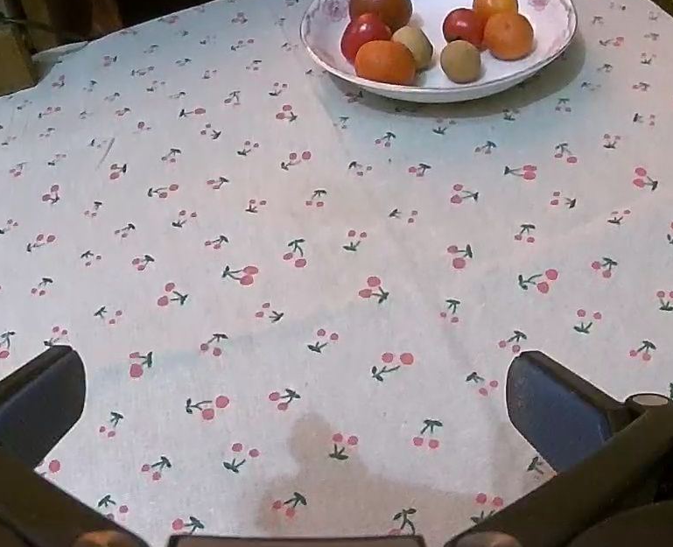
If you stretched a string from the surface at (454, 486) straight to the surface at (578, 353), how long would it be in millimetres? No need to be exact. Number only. 78
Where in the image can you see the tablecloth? (290, 225)
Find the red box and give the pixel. no red box in view
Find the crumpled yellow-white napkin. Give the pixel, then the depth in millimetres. not in this picture
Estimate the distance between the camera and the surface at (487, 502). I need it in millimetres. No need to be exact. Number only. 226
